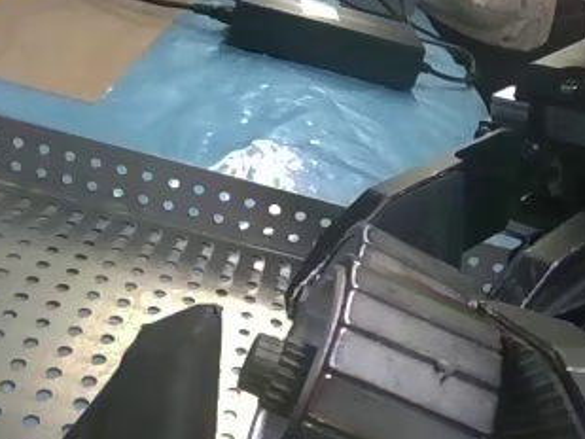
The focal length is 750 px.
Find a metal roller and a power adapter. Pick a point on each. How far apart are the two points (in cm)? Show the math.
Metal roller: at (379, 390), depth ≈ 9.4 cm
Power adapter: at (273, 21), depth ≈ 77.9 cm
Difference in the image plane ≈ 26.5 cm
Depth difference = 77.9 - 9.4 = 68.5 cm
Distance = √(difference in the image plane² + depth difference²) = √(26.5² + 68.5²) = 73.4 cm
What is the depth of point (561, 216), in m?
0.18
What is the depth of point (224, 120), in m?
0.59
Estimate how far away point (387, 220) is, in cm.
16.1
